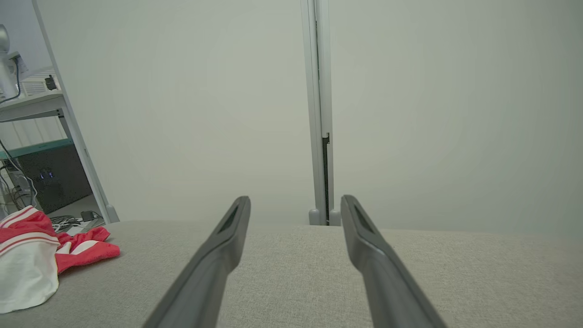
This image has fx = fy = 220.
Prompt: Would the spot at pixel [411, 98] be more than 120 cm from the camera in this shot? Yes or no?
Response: no

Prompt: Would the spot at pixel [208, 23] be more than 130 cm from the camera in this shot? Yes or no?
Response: no

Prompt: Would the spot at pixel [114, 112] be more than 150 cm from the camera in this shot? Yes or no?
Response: no

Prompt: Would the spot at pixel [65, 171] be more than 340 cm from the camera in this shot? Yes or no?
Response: no

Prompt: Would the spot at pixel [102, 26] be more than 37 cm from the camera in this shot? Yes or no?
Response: yes

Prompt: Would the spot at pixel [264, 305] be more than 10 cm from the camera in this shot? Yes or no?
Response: yes

